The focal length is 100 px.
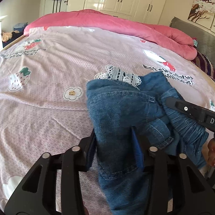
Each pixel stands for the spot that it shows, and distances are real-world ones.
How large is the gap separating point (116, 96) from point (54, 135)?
0.312 ft

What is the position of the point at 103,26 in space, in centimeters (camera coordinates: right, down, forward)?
(-3.0, -48.4, 46.4)

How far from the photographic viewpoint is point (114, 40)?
0.377 m

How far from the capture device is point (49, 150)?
0.104 meters

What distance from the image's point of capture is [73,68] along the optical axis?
0.702 feet

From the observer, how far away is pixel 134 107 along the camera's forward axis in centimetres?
12.1

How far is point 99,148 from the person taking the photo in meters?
0.092

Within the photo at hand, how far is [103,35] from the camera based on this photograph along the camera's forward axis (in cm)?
39.8

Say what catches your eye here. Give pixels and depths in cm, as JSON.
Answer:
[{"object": "pants", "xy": [122, 119], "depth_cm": 10.9}, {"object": "bed", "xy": [39, 107], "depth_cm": 13.9}]

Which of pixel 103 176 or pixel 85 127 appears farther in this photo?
pixel 85 127

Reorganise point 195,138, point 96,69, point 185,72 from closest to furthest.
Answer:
point 195,138, point 96,69, point 185,72

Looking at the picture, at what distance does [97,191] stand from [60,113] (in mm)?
117

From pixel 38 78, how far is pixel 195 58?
131.4cm

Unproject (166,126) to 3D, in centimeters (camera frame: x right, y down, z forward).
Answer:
(8.0, 2.7, 12.0)

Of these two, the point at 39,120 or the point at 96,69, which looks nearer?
the point at 39,120

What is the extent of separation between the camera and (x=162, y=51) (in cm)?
44.5

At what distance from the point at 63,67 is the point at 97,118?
0.173 m

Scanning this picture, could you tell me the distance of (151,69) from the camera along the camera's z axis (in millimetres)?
280
